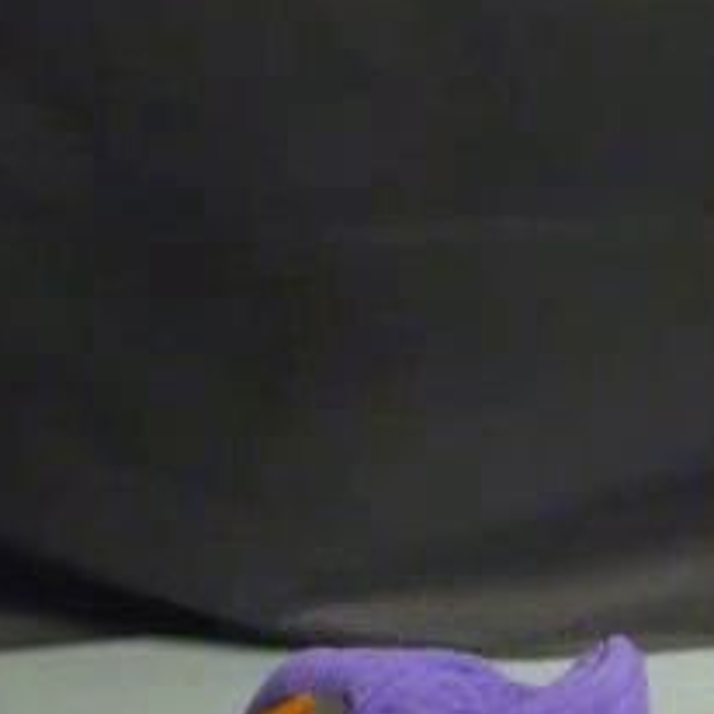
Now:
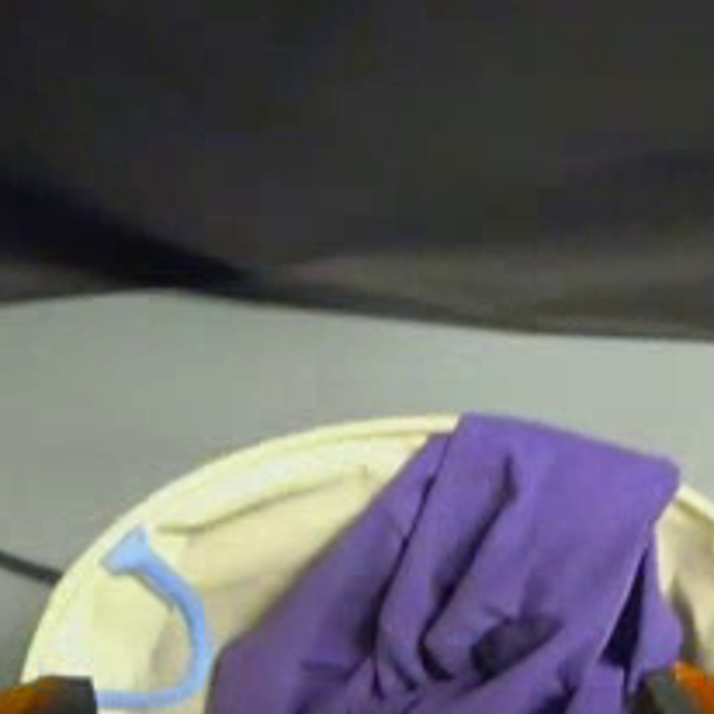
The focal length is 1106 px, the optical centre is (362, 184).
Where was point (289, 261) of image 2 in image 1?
[282, 608]
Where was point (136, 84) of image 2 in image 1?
[107, 441]
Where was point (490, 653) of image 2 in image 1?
out of view
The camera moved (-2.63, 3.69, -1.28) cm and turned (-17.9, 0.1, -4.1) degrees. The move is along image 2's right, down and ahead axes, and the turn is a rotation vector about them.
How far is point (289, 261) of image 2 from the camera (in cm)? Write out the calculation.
In image 1: (282, 608)
Lens distortion: too large to triangulate
Depth: about 100.8 cm
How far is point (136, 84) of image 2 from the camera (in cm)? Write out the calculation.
In image 1: (107, 441)
Lens distortion: too large to triangulate
Depth: about 83.4 cm
